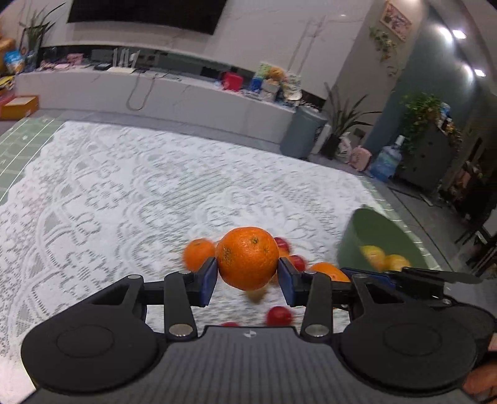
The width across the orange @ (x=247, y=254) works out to 40 mm.
